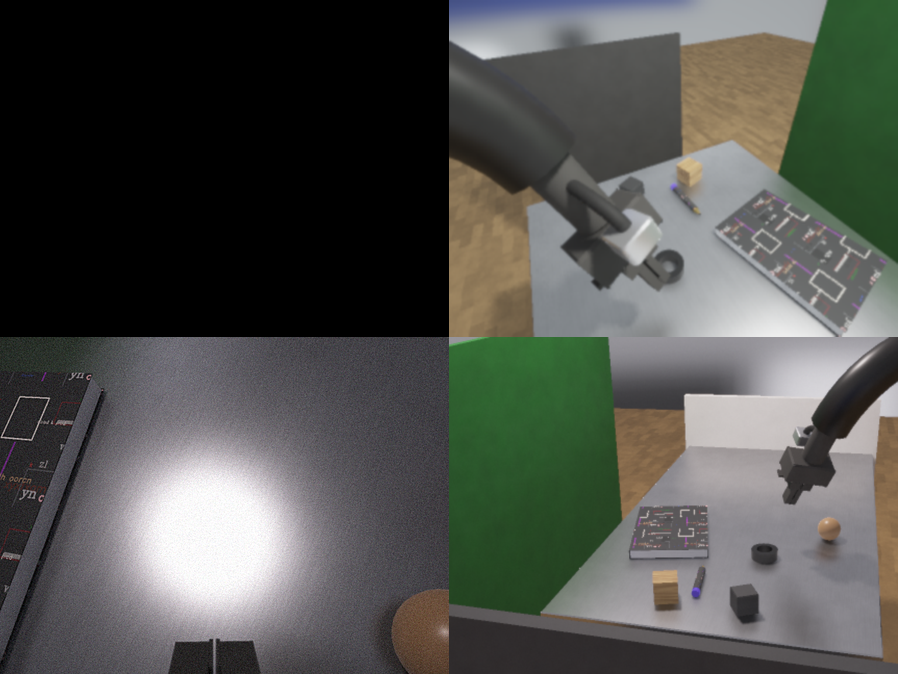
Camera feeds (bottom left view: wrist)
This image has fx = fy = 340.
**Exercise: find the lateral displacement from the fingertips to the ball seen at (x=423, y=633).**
Right by 9 centimeters.

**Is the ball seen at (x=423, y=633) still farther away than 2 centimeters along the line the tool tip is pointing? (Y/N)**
Y.

